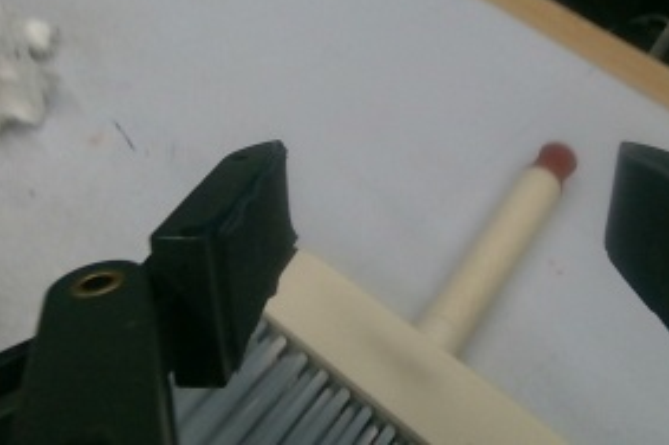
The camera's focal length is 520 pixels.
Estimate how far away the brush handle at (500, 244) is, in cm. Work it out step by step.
Real span ≈ 2.0 cm
Edge pixels: (483, 233), (520, 258)
Apparent span = √((520 − 483)² + (258 − 233)²) = 45 px
Depth = focal length × real span ÷ apparent span = 520 × 2.0 ÷ 45 = 23.1 cm
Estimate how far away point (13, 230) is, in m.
0.206
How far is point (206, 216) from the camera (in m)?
0.070
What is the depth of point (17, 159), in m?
0.229
